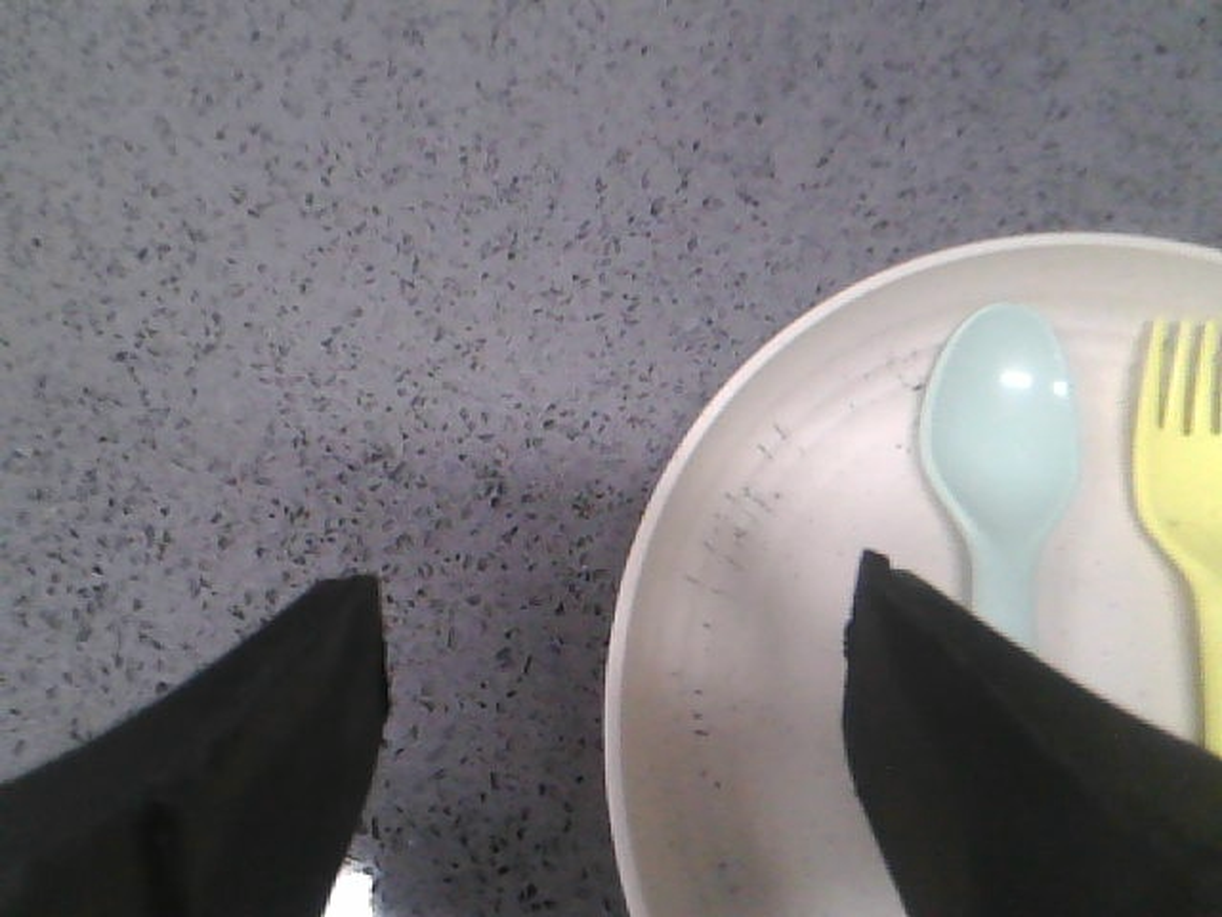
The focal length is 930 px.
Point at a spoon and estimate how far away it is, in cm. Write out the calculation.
Pixel: (999, 419)
Endpoints: (927, 476), (1075, 476)
Span in pixels = 1075 − 927 = 148 px
True span ≈ 3.1 cm
Distance = focal length × true span / span in pixels = 930 × 3.1 / 148 = 19.5 cm
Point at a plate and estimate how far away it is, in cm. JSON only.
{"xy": [795, 472], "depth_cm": 20.5}
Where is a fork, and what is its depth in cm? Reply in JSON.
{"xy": [1177, 430], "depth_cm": 20.5}
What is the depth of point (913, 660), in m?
0.096
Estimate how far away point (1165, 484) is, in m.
0.201
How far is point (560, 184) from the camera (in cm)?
23.8
